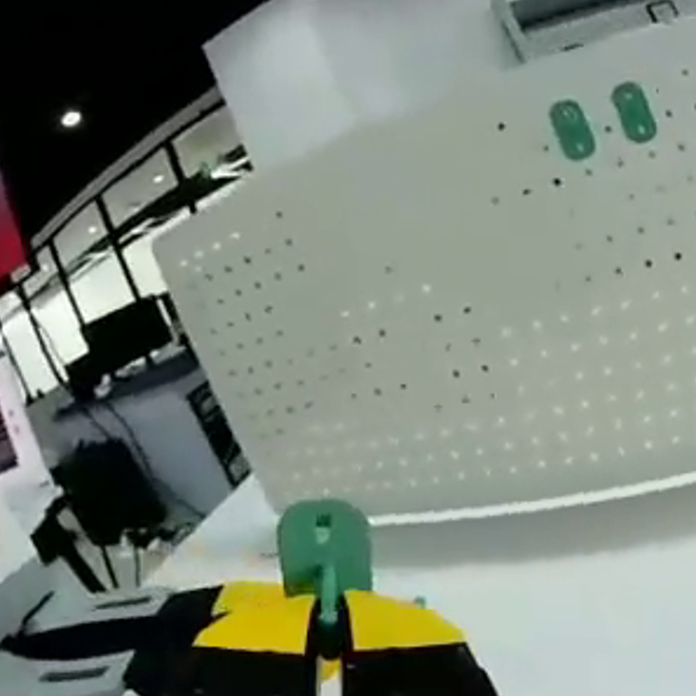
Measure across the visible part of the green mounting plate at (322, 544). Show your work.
Real size ≈ 2.5 cm
Edges: (280, 566), (372, 562)
Size in the image = √((372 - 280)² + (566 - 562)²) = 92 px
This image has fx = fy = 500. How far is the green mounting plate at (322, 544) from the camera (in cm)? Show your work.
Distance = focal length × real size / size in the image = 500 × 2.5 / 92 = 13.6 cm
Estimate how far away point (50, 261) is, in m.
4.841
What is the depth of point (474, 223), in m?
0.361
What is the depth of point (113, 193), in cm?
420.0
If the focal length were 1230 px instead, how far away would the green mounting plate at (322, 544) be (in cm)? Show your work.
Distance = focal length × real size / size in the image = 1230 × 2.5 / 92 = 33.4 cm
